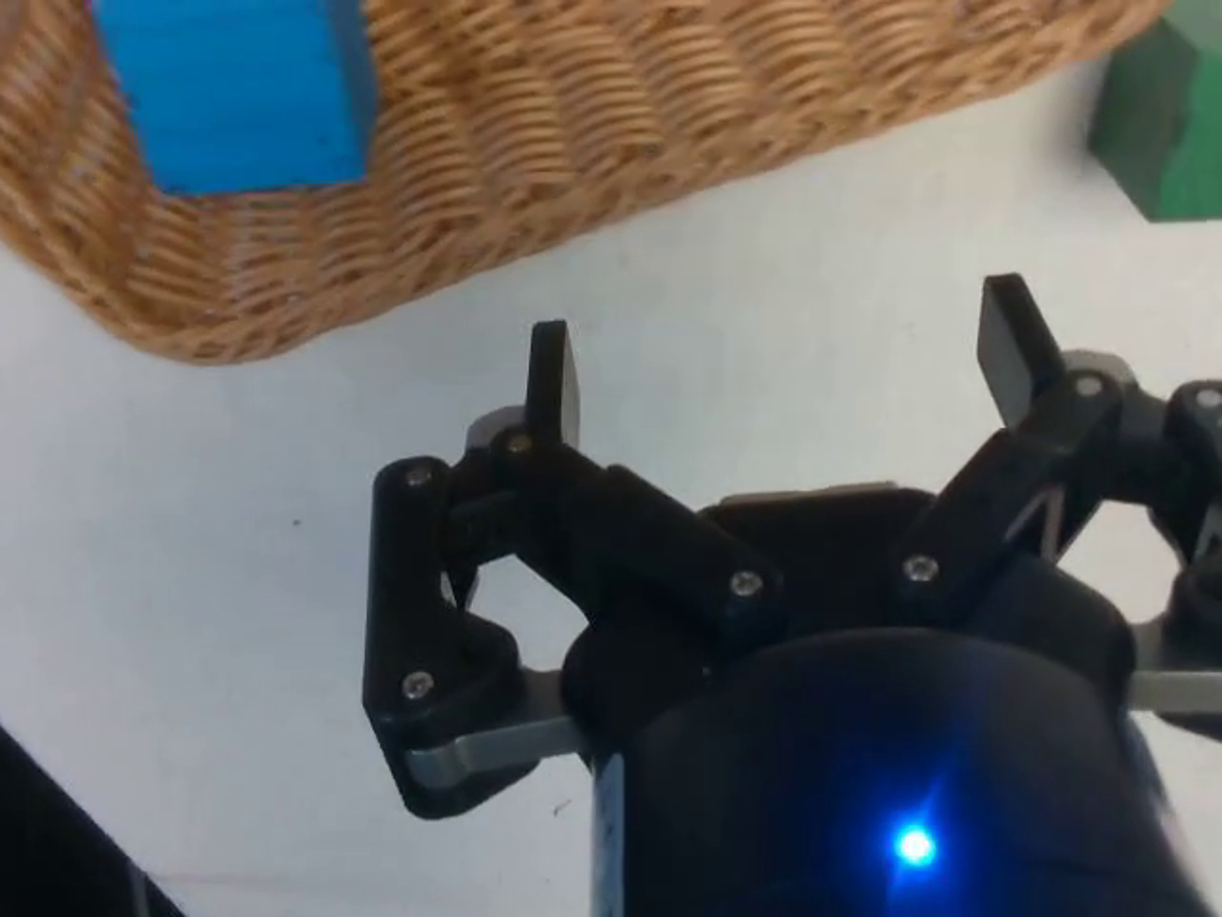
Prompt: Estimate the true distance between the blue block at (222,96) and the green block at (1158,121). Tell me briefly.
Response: Somewhere around 239 millimetres.

